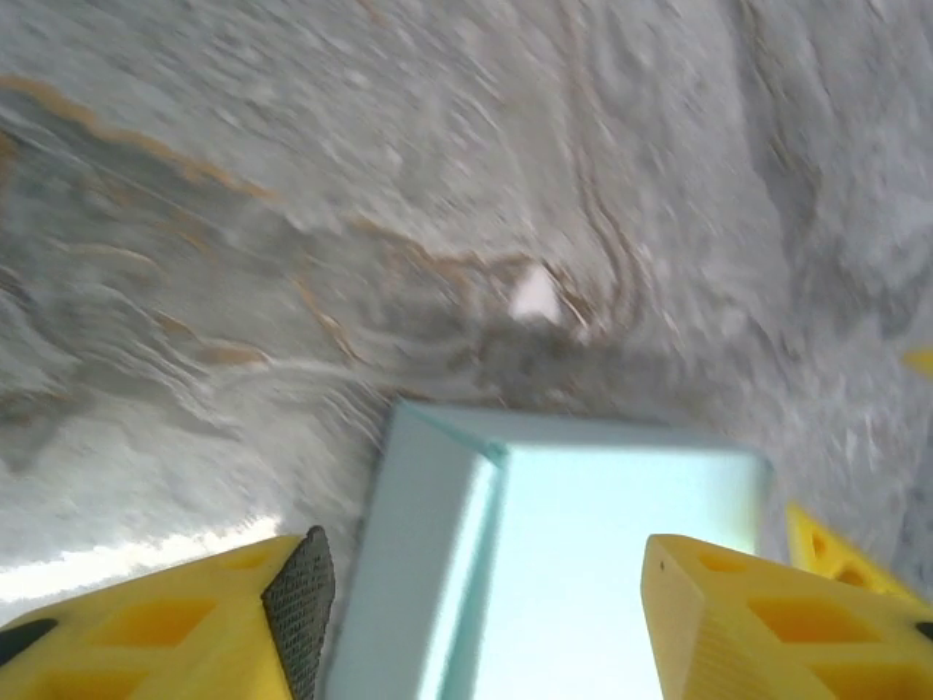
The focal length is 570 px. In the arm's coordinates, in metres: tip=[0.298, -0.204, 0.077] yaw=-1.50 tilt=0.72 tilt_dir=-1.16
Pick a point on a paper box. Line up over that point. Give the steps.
Paper box: pixel (493, 591)
Going straight down, the gripper lands at: (312, 446)
Offset right in the picture ≈ 0.022 m
Offset up in the picture ≈ -0.028 m
Picture right, in the arm's axes = (cos(yaw), sin(yaw)) = (cos(-1.50), sin(-1.50)) = (0.071, -0.997)
Picture up, in the arm's axes = (-sin(yaw), cos(yaw)) = (0.997, 0.071)
Move = offset right × picture right + offset up × picture up = 0.022 × (0.071, -0.997) + (-0.028) × (0.997, 0.071) = (-0.026, -0.024) m
Target = tip + move = (0.298, -0.204) + (-0.026, -0.024) = (0.272, -0.228) m
Length of the move = √((-0.026)² + (-0.024)²) = 0.035 m
Lined up to begin with (within 0.02 m)? 0.035 ≥ 0.02, so no
